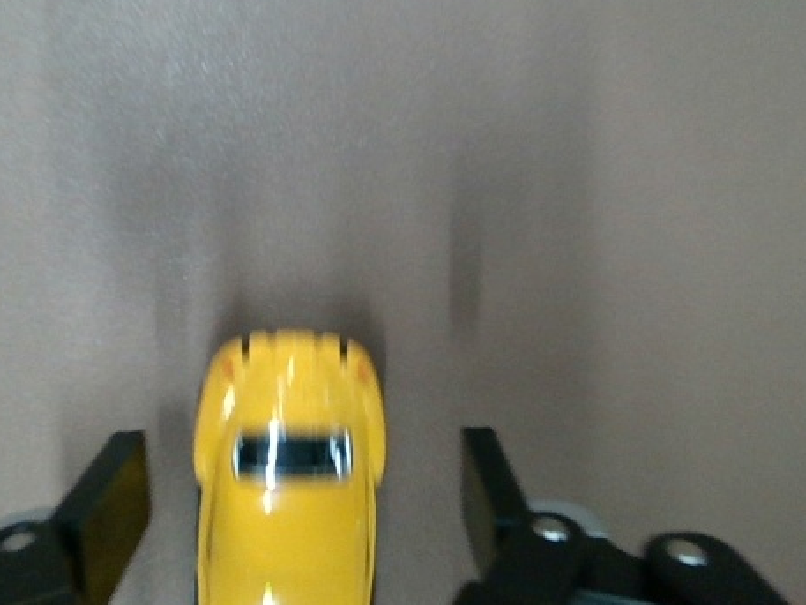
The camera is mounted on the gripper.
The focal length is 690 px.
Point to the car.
(290, 473)
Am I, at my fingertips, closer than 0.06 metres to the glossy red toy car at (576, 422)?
No glossy red toy car in view, so I can't say.
